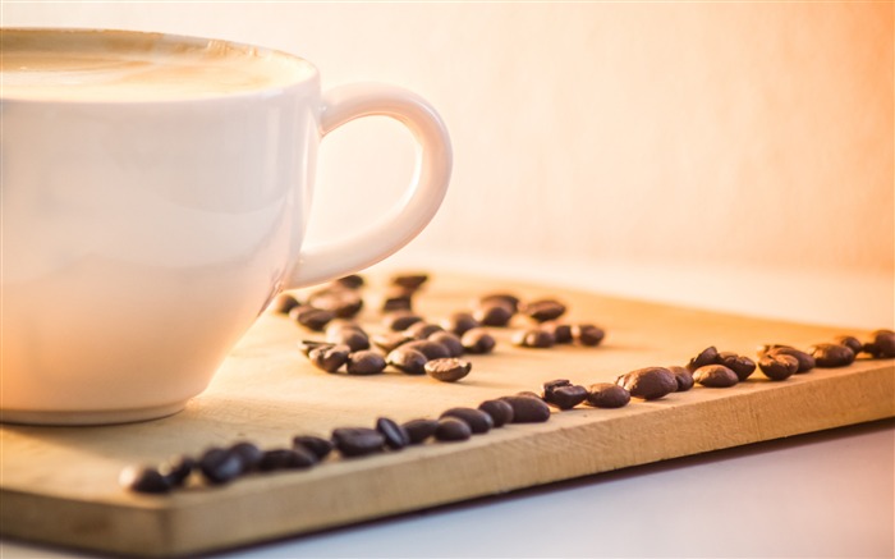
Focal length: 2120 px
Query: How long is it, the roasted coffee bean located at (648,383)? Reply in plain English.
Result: The estimate for the length of the roasted coffee bean located at (648,383) is 1.2 cm.
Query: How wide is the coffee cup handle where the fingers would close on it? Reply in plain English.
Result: The coffee cup handle is approximately 2.7 cm in width.
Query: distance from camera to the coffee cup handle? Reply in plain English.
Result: The distance between the lens and the coffee cup handle is 41.7 cm.
